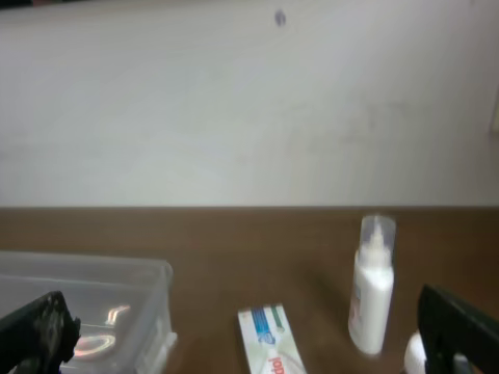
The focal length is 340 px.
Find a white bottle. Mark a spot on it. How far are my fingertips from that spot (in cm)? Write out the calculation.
Where the fingertips would meet: pixel (229, 309), depth ≈ 9.5 cm
White bottle: pixel (374, 273), depth ≈ 31.2 cm
Forward = object depth - fingertip depth = 31.2 - 9.5 = 21.7 cm
Right of the fingertips ≈ 13.5 cm
Down from the fingertips ≈ 4.7 cm
Total distance = √(forward² + right² + down²) = √(21.7² + 13.5² + 4.7²) = 26.0 cm
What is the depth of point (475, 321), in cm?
7.0
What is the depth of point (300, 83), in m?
0.573
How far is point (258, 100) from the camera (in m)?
0.597
